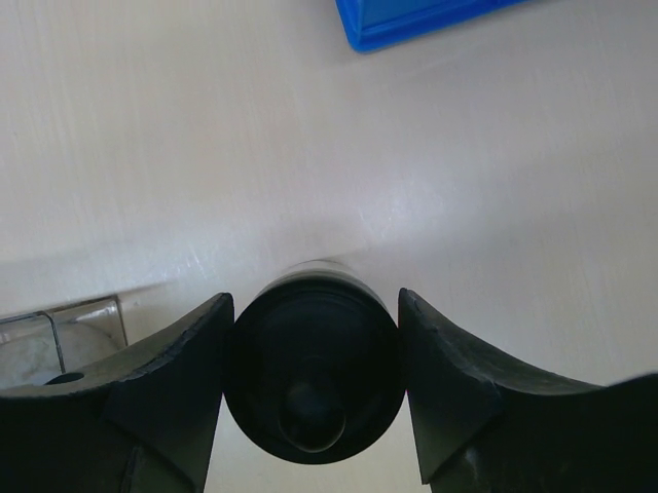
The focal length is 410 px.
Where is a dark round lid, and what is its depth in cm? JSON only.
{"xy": [314, 382], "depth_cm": 11.3}
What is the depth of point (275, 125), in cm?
23.9
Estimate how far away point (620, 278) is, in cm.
24.0
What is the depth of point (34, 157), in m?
0.240
